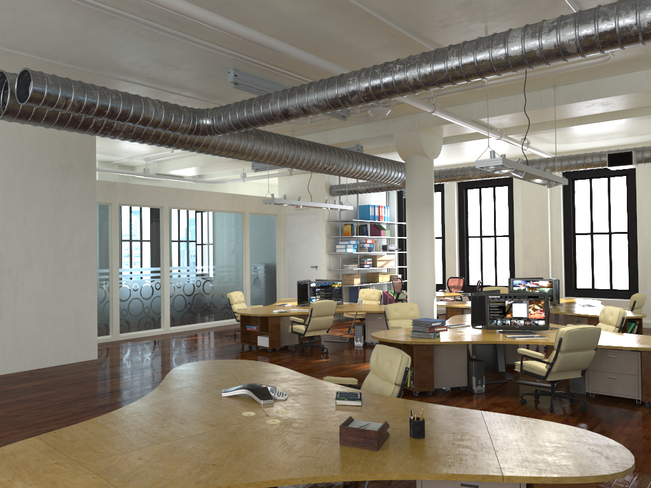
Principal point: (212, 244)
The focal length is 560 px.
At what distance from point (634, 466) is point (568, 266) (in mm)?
13760

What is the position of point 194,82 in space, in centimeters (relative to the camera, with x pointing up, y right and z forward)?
(240, -27, 836)

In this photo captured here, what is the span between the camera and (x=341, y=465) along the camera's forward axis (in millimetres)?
3049

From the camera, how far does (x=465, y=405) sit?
271 inches

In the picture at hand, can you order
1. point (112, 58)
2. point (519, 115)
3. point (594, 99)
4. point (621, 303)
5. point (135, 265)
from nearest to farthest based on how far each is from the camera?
point (112, 58), point (594, 99), point (519, 115), point (135, 265), point (621, 303)

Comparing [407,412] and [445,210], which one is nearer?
[407,412]

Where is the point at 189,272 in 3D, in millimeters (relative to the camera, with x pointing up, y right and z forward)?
(-707, -593, 14087)

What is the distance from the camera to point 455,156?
49.9 ft

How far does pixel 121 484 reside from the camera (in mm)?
2827

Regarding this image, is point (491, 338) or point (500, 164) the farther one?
point (491, 338)

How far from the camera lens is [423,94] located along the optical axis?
917cm

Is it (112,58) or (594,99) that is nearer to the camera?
(112,58)

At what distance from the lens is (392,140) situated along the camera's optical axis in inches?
449

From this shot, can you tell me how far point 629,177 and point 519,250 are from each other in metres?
3.03

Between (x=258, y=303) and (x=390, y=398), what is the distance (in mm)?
11525

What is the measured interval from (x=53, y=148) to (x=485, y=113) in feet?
24.2

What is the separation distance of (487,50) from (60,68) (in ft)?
17.5

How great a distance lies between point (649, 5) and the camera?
3910 mm

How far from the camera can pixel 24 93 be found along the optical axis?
18.7 feet

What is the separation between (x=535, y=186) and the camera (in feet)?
49.2

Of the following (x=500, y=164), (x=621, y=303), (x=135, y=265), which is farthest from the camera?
(x=621, y=303)

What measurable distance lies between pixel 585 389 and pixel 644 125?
742cm

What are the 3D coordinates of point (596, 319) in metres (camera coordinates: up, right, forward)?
(-1.33, 6.78, 9.97)
